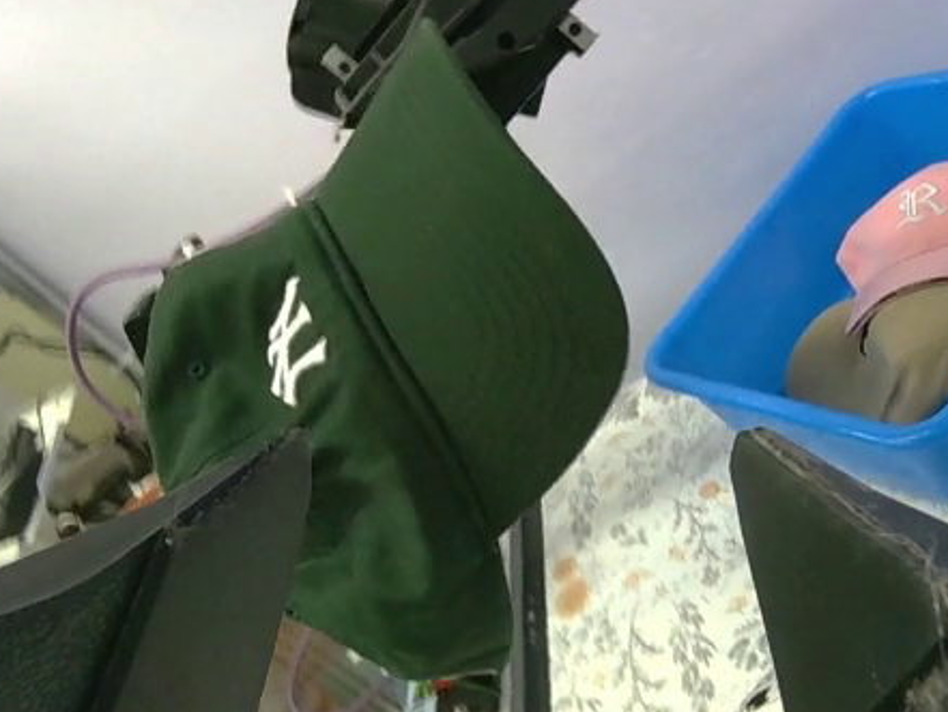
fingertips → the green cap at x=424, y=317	99 mm
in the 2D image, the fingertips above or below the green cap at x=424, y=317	below
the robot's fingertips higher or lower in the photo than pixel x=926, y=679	higher
